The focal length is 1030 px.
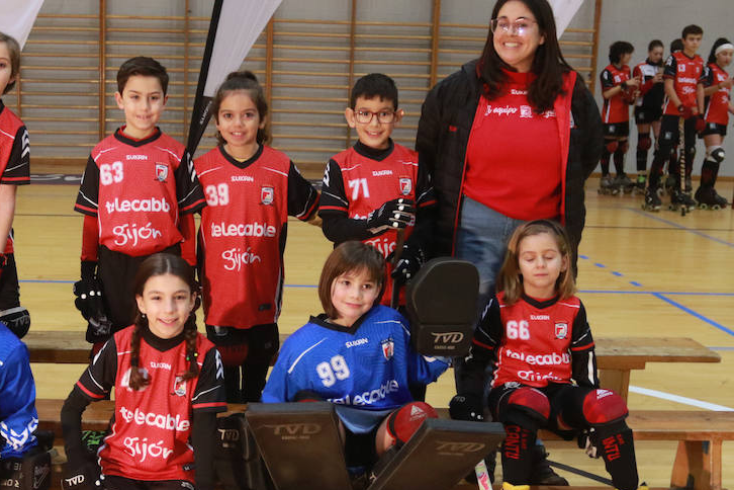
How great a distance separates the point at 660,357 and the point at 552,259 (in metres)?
0.96

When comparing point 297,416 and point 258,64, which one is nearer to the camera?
point 297,416

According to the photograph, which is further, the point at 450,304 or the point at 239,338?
the point at 239,338

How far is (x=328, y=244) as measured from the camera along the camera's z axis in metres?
8.15

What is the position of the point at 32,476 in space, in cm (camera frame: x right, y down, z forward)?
(-93, 64, 275)

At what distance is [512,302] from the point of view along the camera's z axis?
10.5 ft

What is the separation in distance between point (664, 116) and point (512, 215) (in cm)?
808

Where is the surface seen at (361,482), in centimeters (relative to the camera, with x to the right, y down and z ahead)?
(-2, 68, 294)

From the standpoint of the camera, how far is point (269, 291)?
11.3 ft

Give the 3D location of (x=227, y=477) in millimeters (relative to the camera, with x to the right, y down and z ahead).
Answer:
(-409, 686, 2990)

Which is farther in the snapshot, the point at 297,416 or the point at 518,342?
the point at 518,342

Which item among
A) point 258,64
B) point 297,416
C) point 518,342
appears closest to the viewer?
point 297,416

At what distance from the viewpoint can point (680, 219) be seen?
34.0 ft

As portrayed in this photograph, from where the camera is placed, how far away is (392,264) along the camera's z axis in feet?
11.4

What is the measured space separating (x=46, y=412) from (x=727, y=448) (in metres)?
2.53

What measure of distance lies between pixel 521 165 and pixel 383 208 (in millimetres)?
449

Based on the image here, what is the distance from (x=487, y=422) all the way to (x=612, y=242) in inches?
248

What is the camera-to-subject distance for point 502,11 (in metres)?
3.19

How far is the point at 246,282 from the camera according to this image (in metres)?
3.39

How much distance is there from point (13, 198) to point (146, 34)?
9140 mm

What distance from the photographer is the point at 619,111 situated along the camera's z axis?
11.9 meters

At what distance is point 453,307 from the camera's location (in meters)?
2.81

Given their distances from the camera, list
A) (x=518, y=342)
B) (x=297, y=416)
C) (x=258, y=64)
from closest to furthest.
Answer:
(x=297, y=416) → (x=518, y=342) → (x=258, y=64)
